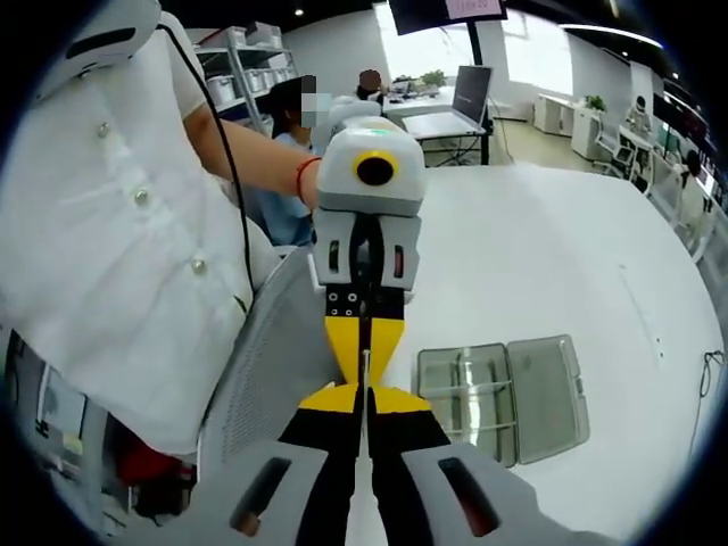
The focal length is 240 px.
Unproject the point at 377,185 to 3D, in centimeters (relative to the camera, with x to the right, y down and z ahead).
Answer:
(0.8, -5.9, 14.6)

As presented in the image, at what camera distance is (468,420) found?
0.24 metres

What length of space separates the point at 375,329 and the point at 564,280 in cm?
41.0

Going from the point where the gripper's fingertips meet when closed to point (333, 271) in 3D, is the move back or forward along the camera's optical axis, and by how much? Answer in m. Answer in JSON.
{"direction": "forward", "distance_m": 0.032}

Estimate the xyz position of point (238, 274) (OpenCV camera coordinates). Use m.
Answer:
(-0.129, -0.003, 0.220)

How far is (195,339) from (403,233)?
19.1cm

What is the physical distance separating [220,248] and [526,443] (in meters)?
0.40

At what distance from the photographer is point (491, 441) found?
8.49 inches

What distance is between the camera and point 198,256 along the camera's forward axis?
0.573 feet

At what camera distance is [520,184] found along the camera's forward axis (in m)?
0.56

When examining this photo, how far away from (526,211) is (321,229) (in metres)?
0.54

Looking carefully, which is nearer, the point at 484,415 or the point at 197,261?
the point at 197,261

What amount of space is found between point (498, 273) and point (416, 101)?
217.5 centimetres

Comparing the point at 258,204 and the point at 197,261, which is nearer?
the point at 197,261

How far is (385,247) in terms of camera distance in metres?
0.17

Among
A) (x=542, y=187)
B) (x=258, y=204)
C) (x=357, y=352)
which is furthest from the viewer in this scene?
(x=258, y=204)

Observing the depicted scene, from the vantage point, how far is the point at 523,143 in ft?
8.19

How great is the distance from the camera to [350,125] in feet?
0.42

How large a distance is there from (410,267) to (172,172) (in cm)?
23.0

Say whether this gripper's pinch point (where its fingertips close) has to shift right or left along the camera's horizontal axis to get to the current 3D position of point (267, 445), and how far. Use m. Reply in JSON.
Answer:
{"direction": "left", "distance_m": 0.032}

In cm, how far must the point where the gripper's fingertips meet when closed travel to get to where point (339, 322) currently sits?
4.4

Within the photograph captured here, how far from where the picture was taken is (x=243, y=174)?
0.28 meters

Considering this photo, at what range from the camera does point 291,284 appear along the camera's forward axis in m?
0.30

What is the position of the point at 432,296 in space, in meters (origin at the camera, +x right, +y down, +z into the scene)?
(0.112, 0.030, 0.386)

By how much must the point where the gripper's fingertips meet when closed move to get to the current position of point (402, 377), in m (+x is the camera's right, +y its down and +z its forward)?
(0.047, 0.075, 0.183)

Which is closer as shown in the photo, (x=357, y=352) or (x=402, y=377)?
(x=357, y=352)

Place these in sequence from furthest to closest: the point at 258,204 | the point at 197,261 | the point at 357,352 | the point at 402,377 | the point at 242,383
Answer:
the point at 258,204
the point at 402,377
the point at 242,383
the point at 197,261
the point at 357,352
